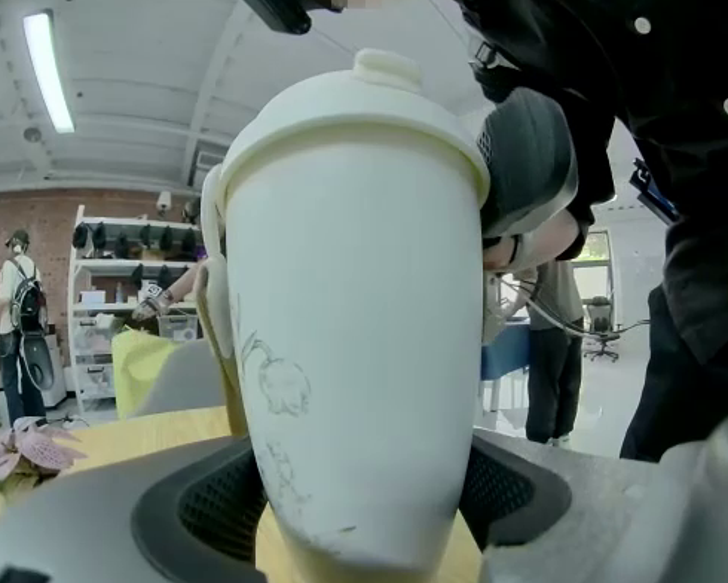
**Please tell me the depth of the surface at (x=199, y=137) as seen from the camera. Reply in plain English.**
Maybe 1.8 metres.

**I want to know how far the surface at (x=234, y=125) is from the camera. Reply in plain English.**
Around 2.0 metres.

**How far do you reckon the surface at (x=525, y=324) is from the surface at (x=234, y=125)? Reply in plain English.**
That's roughly 3.2 metres.

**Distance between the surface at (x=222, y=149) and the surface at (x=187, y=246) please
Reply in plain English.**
Somewhere around 1.2 metres.

